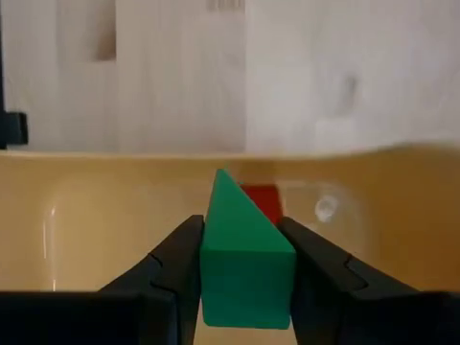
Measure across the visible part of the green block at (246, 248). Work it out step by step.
Actual size ≈ 2.3 cm
Endpoints: (201, 247), (294, 251)
Size in pixels = sqrt((294 - 201)^2 + (251 - 247)^2) = 93 px
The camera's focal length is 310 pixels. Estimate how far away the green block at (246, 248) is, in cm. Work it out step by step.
Depth = focal length * actual size / size in pixels = 310 * 2.3 / 93 = 7.7 cm
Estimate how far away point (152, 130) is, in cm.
22.9
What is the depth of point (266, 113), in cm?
21.9
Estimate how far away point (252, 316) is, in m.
0.083
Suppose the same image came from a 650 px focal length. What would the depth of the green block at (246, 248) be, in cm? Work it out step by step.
Depth = focal length * actual size / size in pixels = 650 * 2.3 / 93 = 16.1 cm
